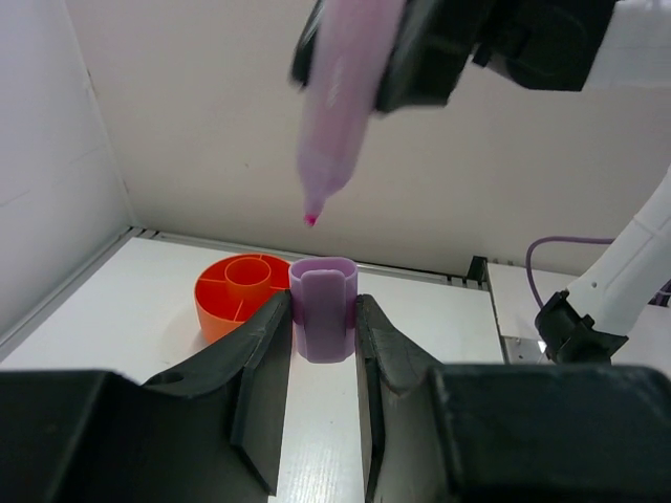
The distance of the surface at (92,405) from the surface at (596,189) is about 32.2 inches.
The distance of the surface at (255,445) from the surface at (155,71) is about 29.9 inches.
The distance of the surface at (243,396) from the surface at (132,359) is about 22.3 inches.
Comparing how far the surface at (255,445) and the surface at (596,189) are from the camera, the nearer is the surface at (255,445).
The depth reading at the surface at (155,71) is 27.1 inches.
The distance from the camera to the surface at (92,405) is 1.4 inches.
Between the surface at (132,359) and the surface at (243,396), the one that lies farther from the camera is the surface at (132,359).
